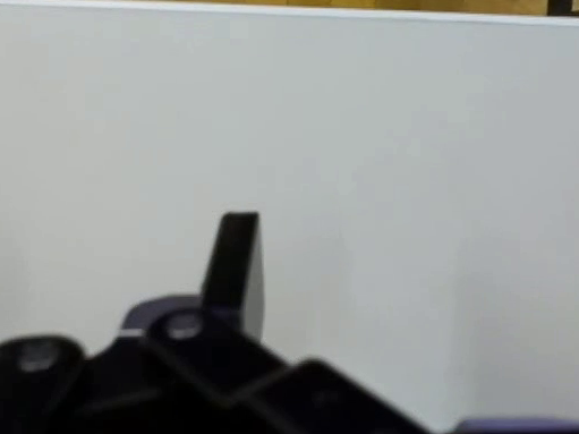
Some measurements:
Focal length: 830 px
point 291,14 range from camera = 23.4 cm
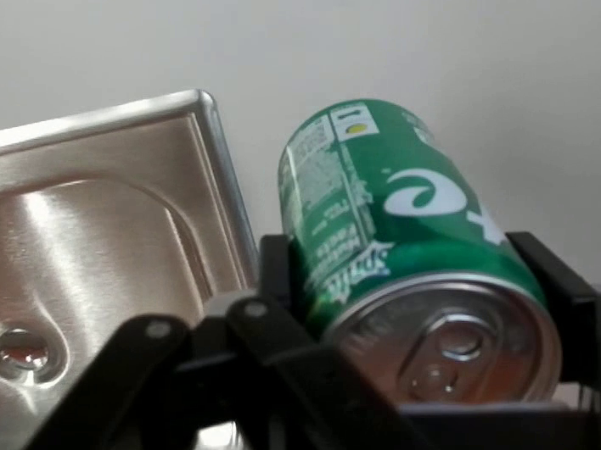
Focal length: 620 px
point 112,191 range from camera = 42.8 cm
